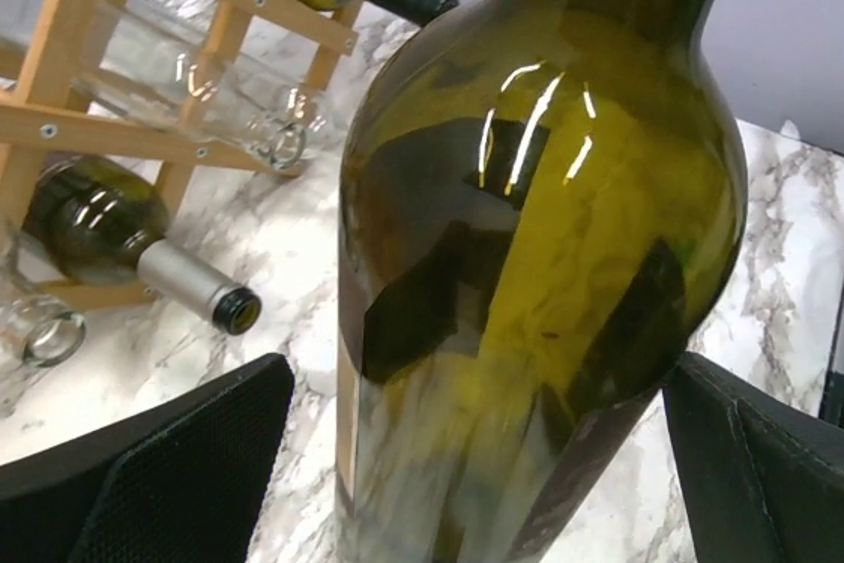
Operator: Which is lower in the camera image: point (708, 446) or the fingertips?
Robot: Point (708, 446)
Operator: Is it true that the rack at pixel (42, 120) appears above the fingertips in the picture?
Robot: Yes
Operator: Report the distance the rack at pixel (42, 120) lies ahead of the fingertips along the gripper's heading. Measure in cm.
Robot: ~19.1 cm
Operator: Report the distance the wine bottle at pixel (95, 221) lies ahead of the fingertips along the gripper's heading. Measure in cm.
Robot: ~18.7 cm
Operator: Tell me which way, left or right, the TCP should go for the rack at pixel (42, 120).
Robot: Left
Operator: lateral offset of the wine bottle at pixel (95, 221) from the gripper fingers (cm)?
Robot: 22.7 cm to the left
